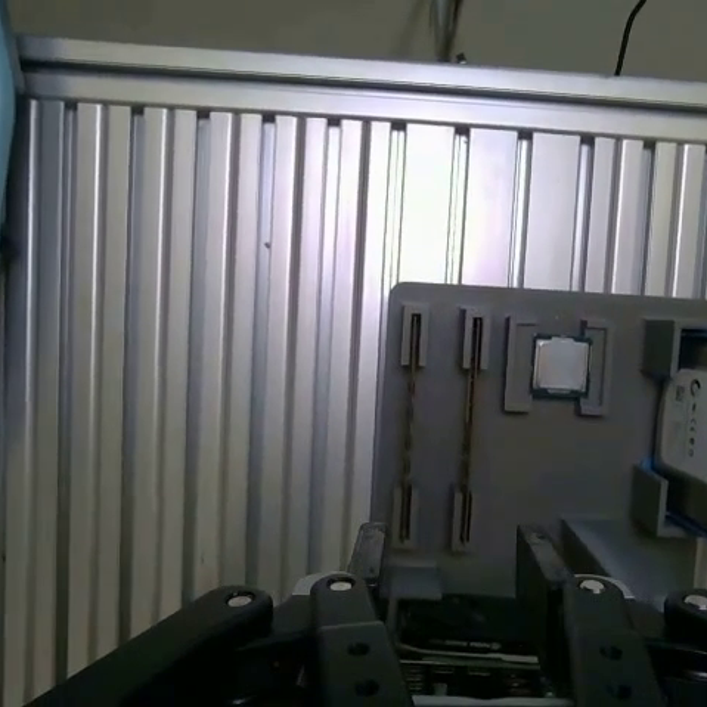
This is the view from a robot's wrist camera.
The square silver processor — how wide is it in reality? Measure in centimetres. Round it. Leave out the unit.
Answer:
3
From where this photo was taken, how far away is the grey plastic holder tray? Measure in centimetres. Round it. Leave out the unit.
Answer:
36
